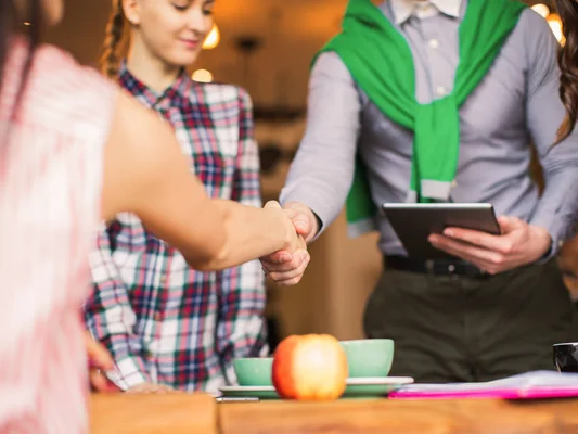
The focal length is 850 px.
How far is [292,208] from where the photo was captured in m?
1.67

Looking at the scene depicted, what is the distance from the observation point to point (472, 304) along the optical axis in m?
1.83

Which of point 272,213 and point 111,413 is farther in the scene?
point 272,213

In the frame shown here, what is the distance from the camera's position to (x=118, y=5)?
2.04m

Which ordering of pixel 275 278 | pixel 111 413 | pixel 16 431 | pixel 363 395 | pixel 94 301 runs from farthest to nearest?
pixel 94 301 → pixel 275 278 → pixel 363 395 → pixel 111 413 → pixel 16 431

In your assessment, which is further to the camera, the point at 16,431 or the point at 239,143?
the point at 239,143

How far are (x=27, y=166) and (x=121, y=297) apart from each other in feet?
3.61

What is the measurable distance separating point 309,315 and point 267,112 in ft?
15.9

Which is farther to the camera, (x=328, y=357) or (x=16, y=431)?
(x=328, y=357)

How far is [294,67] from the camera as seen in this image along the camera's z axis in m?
7.81

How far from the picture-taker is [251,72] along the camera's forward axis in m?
7.86

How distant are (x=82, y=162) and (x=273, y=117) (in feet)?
22.9

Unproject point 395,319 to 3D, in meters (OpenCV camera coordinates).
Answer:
(0.24, 0.23, 1.89)

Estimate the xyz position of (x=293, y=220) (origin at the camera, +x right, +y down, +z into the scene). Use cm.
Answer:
(1, 1, 159)

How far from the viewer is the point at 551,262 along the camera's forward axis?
1.89 m

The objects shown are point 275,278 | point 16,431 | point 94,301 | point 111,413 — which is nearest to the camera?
point 16,431

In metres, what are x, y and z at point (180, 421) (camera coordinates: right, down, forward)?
(-0.11, 0.21, 0.86)

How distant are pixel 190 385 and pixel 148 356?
109 millimetres

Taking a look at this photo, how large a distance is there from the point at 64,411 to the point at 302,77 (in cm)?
746

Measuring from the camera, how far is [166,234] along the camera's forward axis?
0.89m

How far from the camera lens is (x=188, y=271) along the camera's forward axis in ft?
5.98

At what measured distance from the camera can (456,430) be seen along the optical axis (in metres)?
0.90

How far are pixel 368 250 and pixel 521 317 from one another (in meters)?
5.24
